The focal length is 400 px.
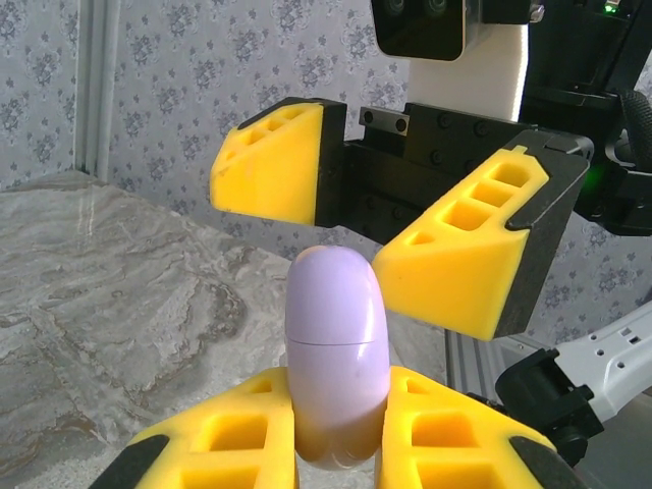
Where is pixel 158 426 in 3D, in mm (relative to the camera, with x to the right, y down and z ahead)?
(-28, 29, 64)

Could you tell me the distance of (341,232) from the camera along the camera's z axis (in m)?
0.723

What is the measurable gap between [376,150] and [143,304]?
0.406 m

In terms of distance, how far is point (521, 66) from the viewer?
0.143 m

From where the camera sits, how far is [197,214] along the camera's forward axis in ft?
2.538

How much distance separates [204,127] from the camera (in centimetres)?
70.1

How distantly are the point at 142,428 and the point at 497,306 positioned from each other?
364 millimetres

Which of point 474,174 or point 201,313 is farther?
point 201,313

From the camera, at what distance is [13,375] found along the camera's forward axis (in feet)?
1.182

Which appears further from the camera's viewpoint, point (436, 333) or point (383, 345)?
point (436, 333)

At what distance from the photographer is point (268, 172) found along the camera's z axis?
165mm

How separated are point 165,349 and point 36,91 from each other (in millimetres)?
478

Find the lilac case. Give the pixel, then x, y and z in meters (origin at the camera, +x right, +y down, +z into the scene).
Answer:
[337, 326], at (0.001, 0.015, 0.073)

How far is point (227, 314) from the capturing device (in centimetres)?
52.4

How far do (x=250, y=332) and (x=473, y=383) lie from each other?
0.323m

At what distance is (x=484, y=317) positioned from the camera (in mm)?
108

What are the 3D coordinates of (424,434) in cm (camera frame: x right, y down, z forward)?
(1.6, 3.3, 7.0)
